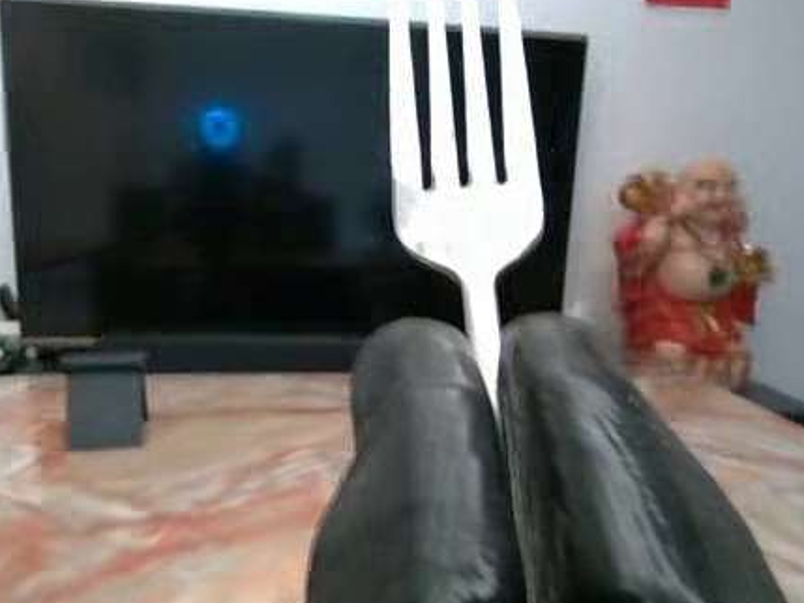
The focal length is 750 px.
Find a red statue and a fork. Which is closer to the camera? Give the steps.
Red statue: pixel (690, 268), depth: about 148.8 cm
Fork: pixel (469, 231), depth: about 12.5 cm
Comparison: 12.5 < 148.8
Answer: fork
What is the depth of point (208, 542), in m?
0.515
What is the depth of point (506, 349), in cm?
9.1
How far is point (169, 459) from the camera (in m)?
0.657
